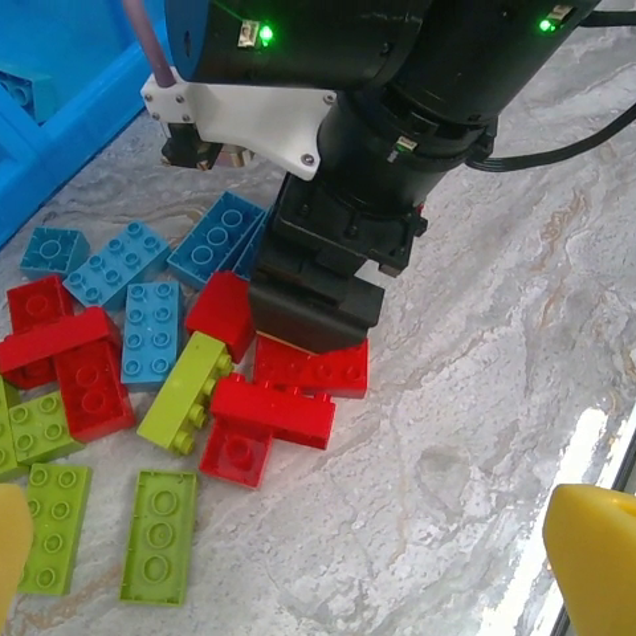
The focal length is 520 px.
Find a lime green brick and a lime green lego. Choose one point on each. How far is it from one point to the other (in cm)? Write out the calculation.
Lime green brick: at (179, 410), depth ≈ 27.3 cm
Lime green lego: at (163, 509), depth ≈ 27.2 cm
Gap in the image plane ≈ 5.3 cm
Depth gap = 27.3 - 27.2 = 0.1 cm
Total distance = sqrt(gap in the image plane^2 + depth gap^2) = sqrt(5.3^2 + 0.1^2) = 5.3 cm
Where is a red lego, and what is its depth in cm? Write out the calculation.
Location: (338, 374)
Edge pixels: (255, 364), (368, 370)
Size in pixels = sqrt((368 - 255)^2 + (370 - 364)^2) = 113 px
True size ≈ 6.3 cm
Distance = focal length * true size / size in pixels = 520 * 6.3 / 113 = 29.0 cm
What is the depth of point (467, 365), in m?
0.31
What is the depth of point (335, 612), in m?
0.26
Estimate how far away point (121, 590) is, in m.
0.25
